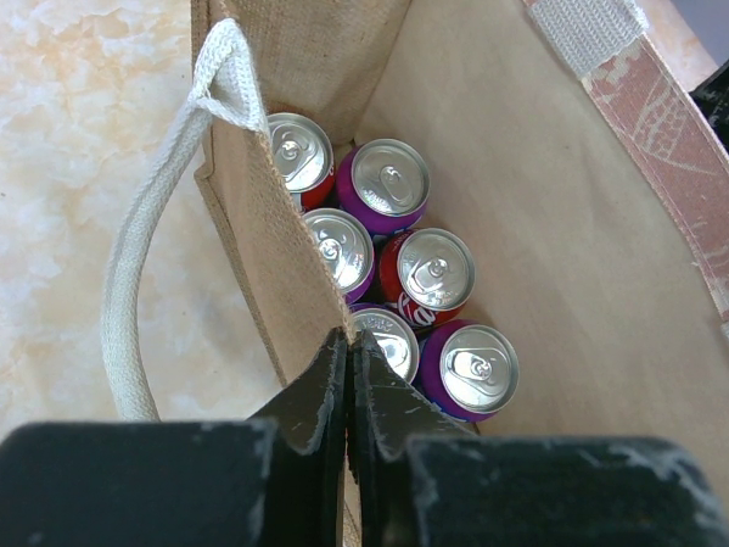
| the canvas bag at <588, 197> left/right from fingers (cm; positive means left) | -11.5 |
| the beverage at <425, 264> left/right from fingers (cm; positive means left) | -4.5 |
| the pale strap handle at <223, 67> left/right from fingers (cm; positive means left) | +3.7 |
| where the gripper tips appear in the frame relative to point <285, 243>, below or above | below |
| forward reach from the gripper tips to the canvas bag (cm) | 9.9 |
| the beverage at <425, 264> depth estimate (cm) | 29.3 |
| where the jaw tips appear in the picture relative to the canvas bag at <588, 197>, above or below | below |
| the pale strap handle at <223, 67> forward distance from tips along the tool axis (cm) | 4.8 |
